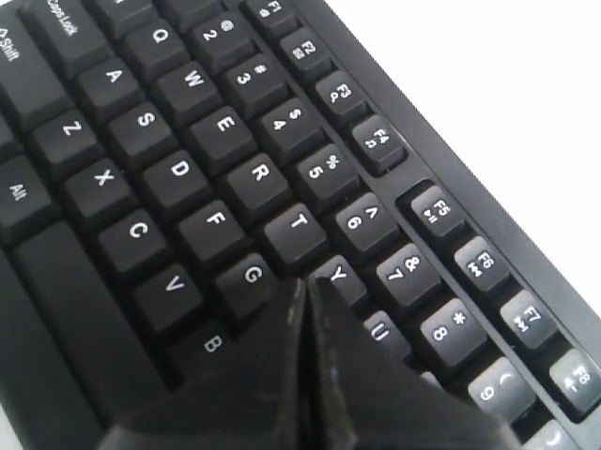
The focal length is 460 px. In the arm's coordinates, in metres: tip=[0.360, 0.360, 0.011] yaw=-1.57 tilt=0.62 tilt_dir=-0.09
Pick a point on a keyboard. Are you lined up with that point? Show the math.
Keyboard: at (203, 152)
Where the gripper would land, going straight down: (304, 336)
Offset right in the picture: about -0.031 m
Offset up in the picture: about 0.052 m
Picture right, in the arm's axes = (cos(yaw), sin(yaw)) = (cos(-1.57), sin(-1.57)) = (0.001, -1.000)
Picture up, in the arm's axes = (-sin(yaw), cos(yaw)) = (1.000, 0.001)
Move = offset right * picture right + offset up * picture up = -0.031 * (0.001, -1.000) + 0.052 * (1.000, 0.001) = (0.052, 0.031) m
Target = tip + move = (0.360, 0.360) + (0.052, 0.031) = (0.412, 0.391) m
Length of the move = sqrt(0.052^2 + 0.031^2) = 0.061 m
Lined up (within 0.02 m)? 0.061 >= 0.02, so no
